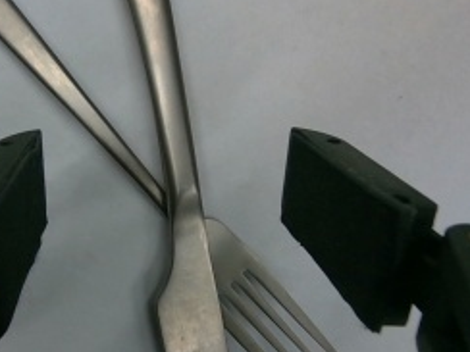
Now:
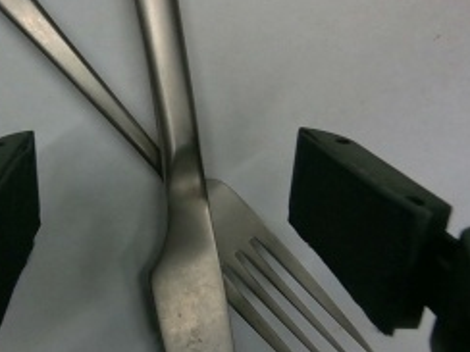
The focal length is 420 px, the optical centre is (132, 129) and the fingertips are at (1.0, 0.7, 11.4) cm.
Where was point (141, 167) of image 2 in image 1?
[147, 205]
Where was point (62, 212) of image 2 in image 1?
[75, 242]
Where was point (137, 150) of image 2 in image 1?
[143, 190]
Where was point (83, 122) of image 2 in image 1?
[88, 154]
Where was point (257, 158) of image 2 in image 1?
[248, 200]
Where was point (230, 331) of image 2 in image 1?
out of view
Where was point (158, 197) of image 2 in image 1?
[163, 231]
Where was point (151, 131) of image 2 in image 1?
[156, 175]
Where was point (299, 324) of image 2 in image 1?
[287, 347]
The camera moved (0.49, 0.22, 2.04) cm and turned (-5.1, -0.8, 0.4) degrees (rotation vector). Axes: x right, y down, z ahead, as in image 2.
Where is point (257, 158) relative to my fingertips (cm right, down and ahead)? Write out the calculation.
Same point in image 1: (248, 200)
Lens distortion: small
With the camera's turn undone = (248, 200) rotated by (5.1, 0.8, -0.4) degrees = (253, 161)
Disparity in x = 253 − 257 = -4 px, too small to triangulate
Depth by eye ≈ 12.6 cm
Right of the camera = (x − centre x) × depth / focal length = (257 − 132) × 12.6 / 420 = 3.8 cm
Down from the camera = (y − centre y) × depth / focal length = (158 − 129) × 12.6 / 420 = 0.9 cm
From the fingertips = (right, down, depth) − fingertips = (3.8, 0.9, 12.6) − (1.0, 0.7, 11.4) = (2.8, 0.2, 1.2) cm
Between the fingers? maybe
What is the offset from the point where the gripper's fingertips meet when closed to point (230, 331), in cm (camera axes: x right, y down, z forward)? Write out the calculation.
Same point in image 1: out of view, so can't triangulate
Depth by eye ≈ 12.0 cm
Right of the camera = (x − centre x) × depth / focal length = (230 − 132) × 12.0 / 420 = 2.8 cm
Down from the camera = (y − centre y) × depth / focal length = (331 − 129) × 12.0 / 420 = 5.8 cm
From the fingertips = (right, down, depth) − fingertips = (2.8, 5.8, 12.0) − (1.0, 0.7, 11.4) = (1.8, 5.1, 0.6) cm
Between the fingers? no
